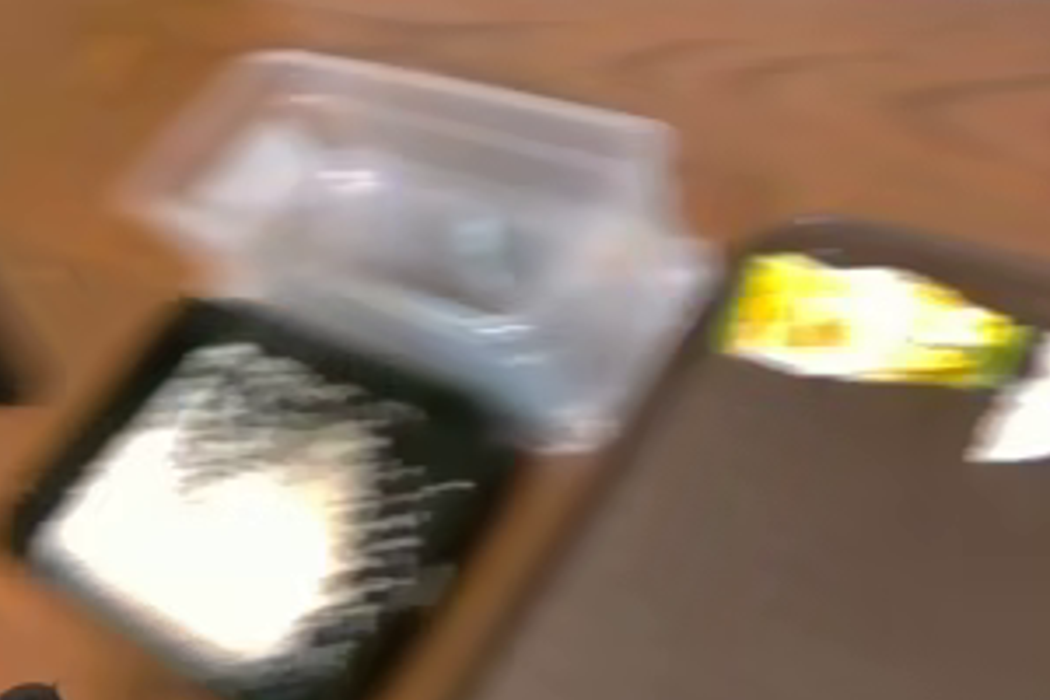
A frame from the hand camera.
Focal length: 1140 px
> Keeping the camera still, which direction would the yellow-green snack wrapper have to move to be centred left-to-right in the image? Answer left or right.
left
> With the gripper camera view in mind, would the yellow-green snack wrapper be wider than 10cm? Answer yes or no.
no
